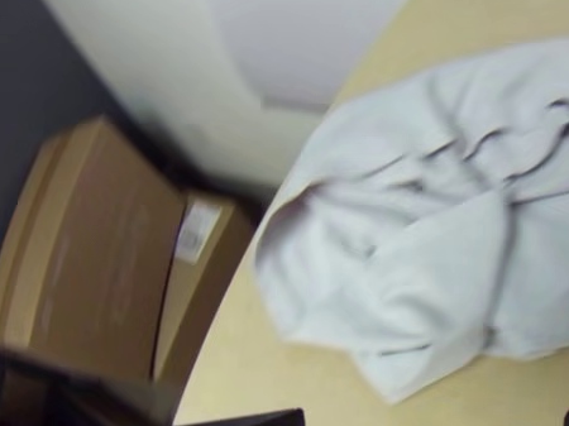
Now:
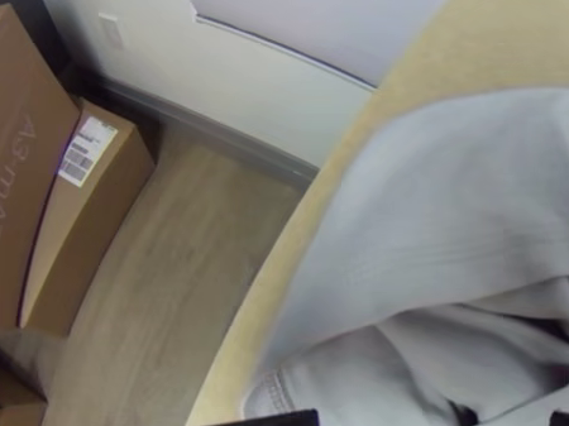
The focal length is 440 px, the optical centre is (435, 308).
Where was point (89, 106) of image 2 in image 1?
[193, 192]
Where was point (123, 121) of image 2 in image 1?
[225, 200]
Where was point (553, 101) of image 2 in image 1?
[429, 75]
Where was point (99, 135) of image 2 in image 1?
[206, 216]
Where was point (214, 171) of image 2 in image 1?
hidden
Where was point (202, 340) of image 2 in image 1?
hidden
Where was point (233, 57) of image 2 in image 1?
[300, 132]
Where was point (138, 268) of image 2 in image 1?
hidden
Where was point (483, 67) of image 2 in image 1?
[395, 74]
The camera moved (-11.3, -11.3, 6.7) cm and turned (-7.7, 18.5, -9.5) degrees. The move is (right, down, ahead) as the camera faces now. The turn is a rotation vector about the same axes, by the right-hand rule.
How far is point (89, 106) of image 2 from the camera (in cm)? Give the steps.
In image 1: (193, 192)
Lens distortion: too large to triangulate
Depth by eye ≈ 66.6 cm
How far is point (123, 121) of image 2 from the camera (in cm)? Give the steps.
In image 1: (225, 200)
Lens distortion: too large to triangulate
Depth by eye ≈ 70.3 cm
